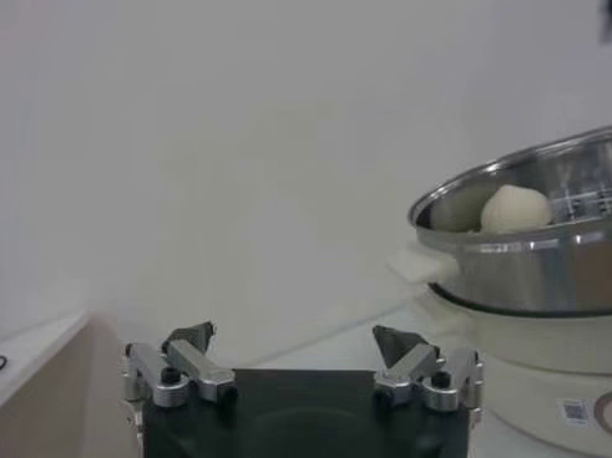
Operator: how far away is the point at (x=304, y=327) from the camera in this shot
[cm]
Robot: About 72 centimeters from the camera.
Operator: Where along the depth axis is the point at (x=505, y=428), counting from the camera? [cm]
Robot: Depth: 42 centimeters.
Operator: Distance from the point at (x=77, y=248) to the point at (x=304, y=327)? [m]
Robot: They're about 0.41 meters apart.
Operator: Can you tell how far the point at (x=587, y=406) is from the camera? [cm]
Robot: 34 centimeters, roughly.
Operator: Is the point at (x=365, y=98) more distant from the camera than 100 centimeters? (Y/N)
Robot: N
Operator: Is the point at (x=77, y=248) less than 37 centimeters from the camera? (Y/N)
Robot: N
